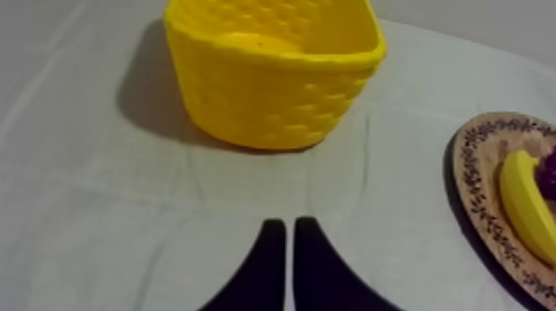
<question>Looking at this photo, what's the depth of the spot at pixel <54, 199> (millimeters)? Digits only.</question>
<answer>320</answer>
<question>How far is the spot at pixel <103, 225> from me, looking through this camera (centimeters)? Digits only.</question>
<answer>31.4</answer>
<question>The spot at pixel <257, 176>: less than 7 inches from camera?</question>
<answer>No</answer>
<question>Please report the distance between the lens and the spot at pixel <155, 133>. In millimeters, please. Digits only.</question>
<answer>398</answer>
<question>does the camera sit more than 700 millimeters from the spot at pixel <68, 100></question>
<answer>No</answer>
